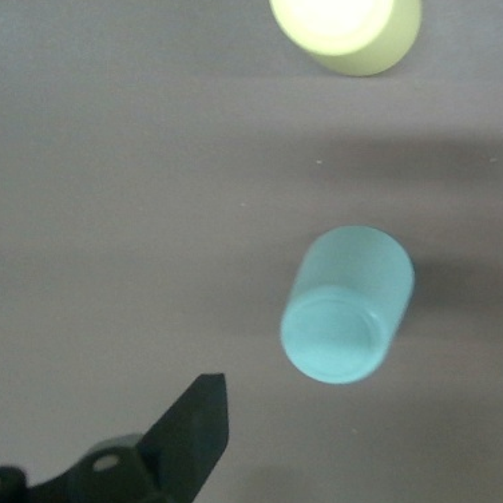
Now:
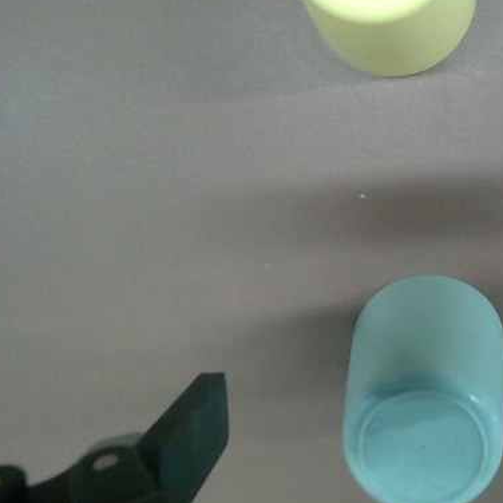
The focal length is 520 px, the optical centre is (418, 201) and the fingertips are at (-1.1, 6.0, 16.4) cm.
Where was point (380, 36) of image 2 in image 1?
[336, 60]
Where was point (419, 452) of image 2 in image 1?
[331, 343]
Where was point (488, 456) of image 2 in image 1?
[375, 351]
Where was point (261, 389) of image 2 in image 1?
[227, 296]
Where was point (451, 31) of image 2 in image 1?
[394, 52]
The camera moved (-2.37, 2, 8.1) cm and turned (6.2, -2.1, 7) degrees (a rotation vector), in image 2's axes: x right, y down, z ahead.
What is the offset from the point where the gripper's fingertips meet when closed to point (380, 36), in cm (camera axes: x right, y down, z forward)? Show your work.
In image 1: (336, 60)
Lens distortion: small
Without the rotation = (336, 60) rotated by (-6.2, 2.1, -7) degrees = (344, 129)
Disparity in y = 129 - 36 = 93 px
Pixels from centre = 129 - 201 = -72 px
Depth = (focal length * move down - pixels from centre * move ahead) / disparity = (520 * 2 - (-72) * 8.1) / 93 = (1040 - (-583.2)) / 93 = 1623.2 / 93 = 17.5 cm
Right of the camera = (x - centre x) * depth / focal length = (380 - 418) * 17.5 / 520 = -1.3 cm
Down from the camera = (y - centre y) * depth / focal length = (36 - 201) * 17.5 / 520 = -5.6 cm
Offset = (right, down, depth) - fingertips = (-1.3, -5.6, 17.5) - (-1.1, 6.0, 16.4) = (-0.2, -11.6, 1.1) cm
Between the fingers? no
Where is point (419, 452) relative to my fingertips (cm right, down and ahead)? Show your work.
In image 1: (331, 343)
Lens distortion: small
Without the rotation = (331, 343) rotated by (-6.2, 2.1, -7) degrees = (370, 413)
Disparity in x = 370 - 419 = -49 px
Pixels from centre = 370 - 418 = -48 px
Depth = (focal length * move right - pixels from centre * move ahead) / disparity = (520 * (-2.37) - (-48) * 8.1) / (-49) = (-1232.4 - (-388.8)) / (-49) = -843.6 / (-49) = 17.2 cm
Right of the camera = (x - centre x) * depth / focal length = (419 - 418) * 17.2 / 520 = 0.0 cm
Down from the camera = (y - centre y) * depth / focal length = (452 - 201) * 17.2 / 520 = 8.3 cm
Offset = (right, down, depth) - fingertips = (0.0, 8.3, 17.2) - (-1.1, 6.0, 16.4) = (1.1, 2.3, 0.8) cm
Between the fingers? no
